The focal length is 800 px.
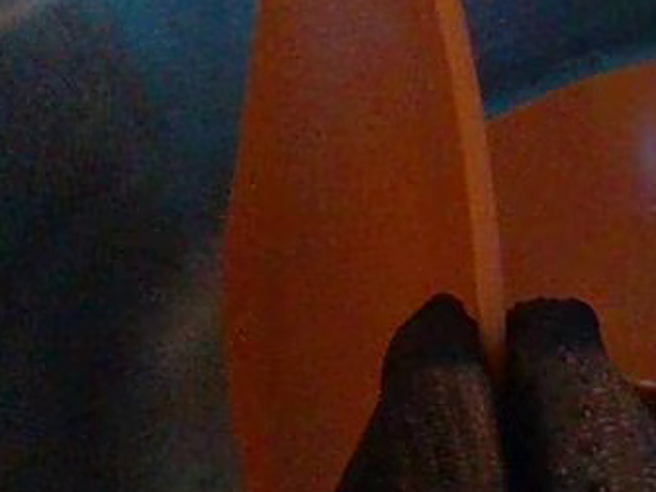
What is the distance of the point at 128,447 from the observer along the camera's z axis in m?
0.34

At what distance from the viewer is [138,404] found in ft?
1.19

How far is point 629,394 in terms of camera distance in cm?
7.2

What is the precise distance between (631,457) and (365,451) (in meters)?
0.02

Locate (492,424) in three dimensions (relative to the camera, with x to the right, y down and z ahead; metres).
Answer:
(0.014, 0.016, 0.069)

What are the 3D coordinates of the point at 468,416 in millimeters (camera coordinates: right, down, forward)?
(12, 15, 68)

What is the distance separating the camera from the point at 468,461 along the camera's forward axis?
0.06 m

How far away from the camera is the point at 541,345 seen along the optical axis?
7.7 cm

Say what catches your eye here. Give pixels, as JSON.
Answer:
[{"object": "orange plate", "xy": [351, 200]}]

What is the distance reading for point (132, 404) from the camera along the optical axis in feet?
1.17

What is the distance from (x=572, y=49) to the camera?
417 mm

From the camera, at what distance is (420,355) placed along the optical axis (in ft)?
0.25
